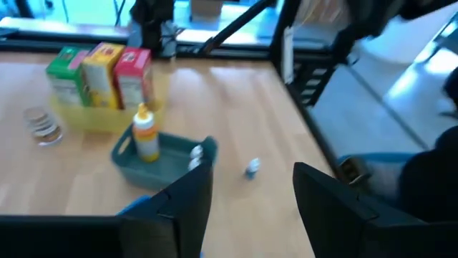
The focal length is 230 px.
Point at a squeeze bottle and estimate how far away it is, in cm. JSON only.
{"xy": [145, 130], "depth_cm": 35.6}
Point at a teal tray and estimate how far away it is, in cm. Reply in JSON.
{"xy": [142, 174], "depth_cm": 33.5}
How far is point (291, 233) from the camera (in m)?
0.372
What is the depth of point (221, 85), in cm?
60.5
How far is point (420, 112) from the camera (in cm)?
221.6
